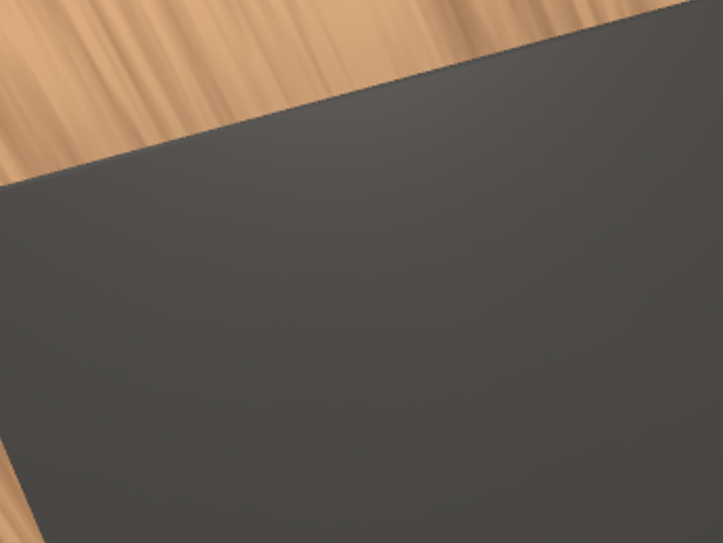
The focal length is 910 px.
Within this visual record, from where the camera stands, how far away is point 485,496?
0.183 metres

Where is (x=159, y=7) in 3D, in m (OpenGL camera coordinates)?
(-0.047, 0.062, -0.225)

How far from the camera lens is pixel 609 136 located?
0.552 feet

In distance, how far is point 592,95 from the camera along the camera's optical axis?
0.167 metres

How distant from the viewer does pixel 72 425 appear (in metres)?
0.184

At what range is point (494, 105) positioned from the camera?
0.168 metres

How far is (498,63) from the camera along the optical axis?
0.546ft

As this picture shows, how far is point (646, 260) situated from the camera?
6.78 inches

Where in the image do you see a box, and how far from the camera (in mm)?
(462,364), 178 mm

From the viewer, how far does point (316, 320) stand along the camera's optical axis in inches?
6.98

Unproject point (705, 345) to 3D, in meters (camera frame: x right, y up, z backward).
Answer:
(0.068, -0.015, -0.175)
